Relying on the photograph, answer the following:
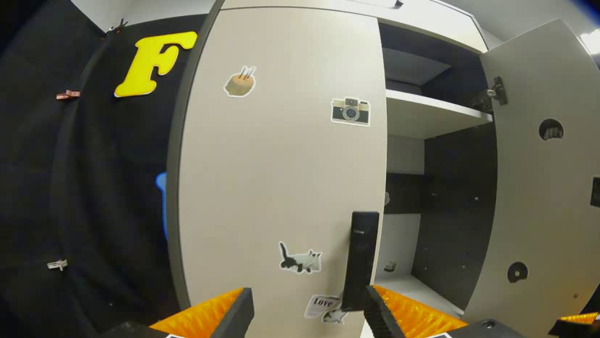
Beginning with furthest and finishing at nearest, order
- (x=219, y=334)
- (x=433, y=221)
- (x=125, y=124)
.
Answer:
(x=125, y=124)
(x=433, y=221)
(x=219, y=334)

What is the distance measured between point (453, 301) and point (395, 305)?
467 mm

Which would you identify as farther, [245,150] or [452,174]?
[452,174]

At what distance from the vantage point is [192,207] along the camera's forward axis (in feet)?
0.826

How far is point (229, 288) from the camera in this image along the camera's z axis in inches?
9.86

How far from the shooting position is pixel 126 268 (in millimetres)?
570

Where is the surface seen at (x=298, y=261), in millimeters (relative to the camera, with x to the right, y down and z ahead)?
(-2, 126, 257)

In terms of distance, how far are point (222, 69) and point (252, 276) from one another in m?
0.301

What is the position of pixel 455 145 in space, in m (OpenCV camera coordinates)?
(0.352, -0.066, 0.438)

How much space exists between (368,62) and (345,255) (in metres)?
0.290

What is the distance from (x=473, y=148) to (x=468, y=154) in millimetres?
25

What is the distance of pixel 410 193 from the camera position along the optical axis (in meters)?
0.569

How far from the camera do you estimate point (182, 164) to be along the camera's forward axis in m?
0.254

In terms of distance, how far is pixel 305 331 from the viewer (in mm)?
254

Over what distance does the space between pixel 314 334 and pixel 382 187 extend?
261mm

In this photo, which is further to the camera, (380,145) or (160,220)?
(160,220)

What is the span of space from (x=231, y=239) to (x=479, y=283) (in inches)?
17.38

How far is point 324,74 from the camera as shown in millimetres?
275

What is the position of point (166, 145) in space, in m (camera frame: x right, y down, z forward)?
(-0.403, -0.085, 0.615)

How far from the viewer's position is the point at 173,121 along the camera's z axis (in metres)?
0.256

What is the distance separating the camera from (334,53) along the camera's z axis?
0.279m

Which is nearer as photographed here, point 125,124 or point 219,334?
point 219,334

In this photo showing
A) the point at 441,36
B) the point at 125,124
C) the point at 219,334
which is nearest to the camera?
the point at 219,334
